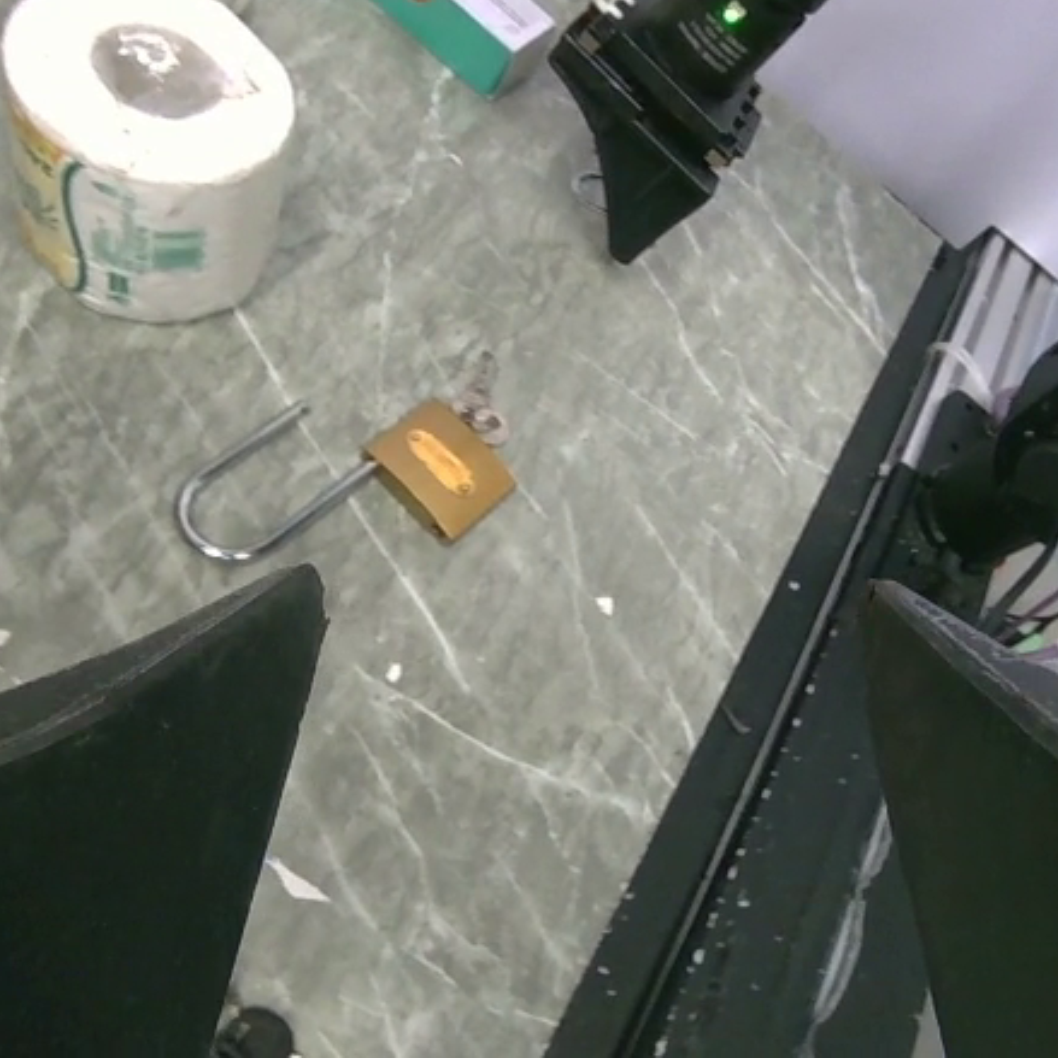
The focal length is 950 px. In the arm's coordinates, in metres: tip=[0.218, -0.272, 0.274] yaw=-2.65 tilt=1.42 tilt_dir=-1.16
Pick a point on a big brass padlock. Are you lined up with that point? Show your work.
Big brass padlock: pixel (439, 468)
Spot straight below the gripper: (318, 837)
Gap right in the image ≈ 0.024 m
Gap up in the image ≈ 0.156 m
Image right, in the arm's axes = (cos(yaw), sin(yaw)) = (cos(-2.65), sin(-2.65)) = (-0.882, -0.472)
Image up, in the arm's axes = (-sin(yaw), cos(yaw)) = (0.472, -0.882)
Move = gap right × image right + gap up × image up = 0.024 × (-0.882, -0.472) + 0.156 × (0.472, -0.882) = (0.052, -0.149) m
Target = tip + move = (0.218, -0.272) + (0.052, -0.149) = (0.270, -0.421) m
Length of the move = √(0.052² + (-0.149)²) = 0.158 m
Lined up (within 0.02 m)? 0.158 ≥ 0.02, so no
